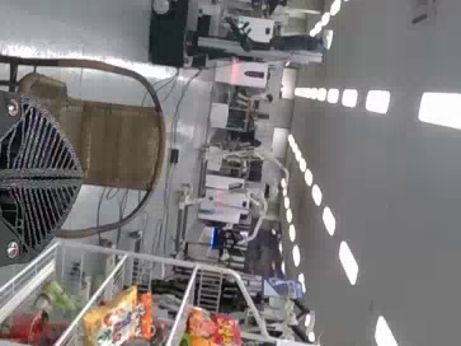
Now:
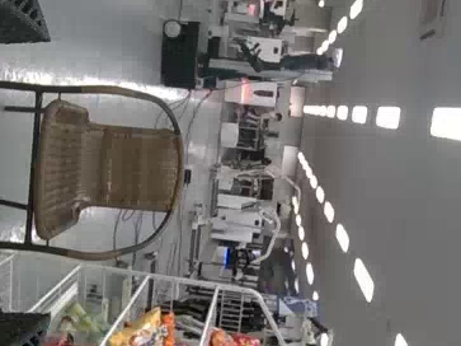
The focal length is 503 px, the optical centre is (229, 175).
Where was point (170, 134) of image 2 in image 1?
[152, 111]
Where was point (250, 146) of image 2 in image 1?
[240, 128]
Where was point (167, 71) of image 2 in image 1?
[154, 49]
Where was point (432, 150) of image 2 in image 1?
[420, 136]
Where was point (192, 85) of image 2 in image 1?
[180, 64]
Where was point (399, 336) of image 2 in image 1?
[381, 319]
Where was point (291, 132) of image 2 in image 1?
[282, 115]
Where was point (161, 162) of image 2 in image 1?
[142, 139]
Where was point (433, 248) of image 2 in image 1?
[417, 233]
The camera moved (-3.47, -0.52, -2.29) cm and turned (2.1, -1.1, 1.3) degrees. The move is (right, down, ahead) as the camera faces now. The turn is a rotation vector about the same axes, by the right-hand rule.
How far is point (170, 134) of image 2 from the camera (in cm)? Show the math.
Same point in image 1: (152, 111)
Lens distortion: small
Corrected for the turn = (152, 111) rotated by (-2.1, 1.1, -1.3) degrees = (161, 131)
Disparity in x = 161 − 170 = -9 px, too small to triangulate
Depth by eye ≈ 190.9 cm
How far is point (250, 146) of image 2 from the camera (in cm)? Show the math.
Same point in image 1: (240, 128)
Lens distortion: small
Corrected for the turn = (240, 128) rotated by (-2.1, 1.1, -1.3) degrees = (249, 146)
Disparity in x = 249 − 250 = -1 px, too small to triangulate
Depth by eye ≈ 922.1 cm
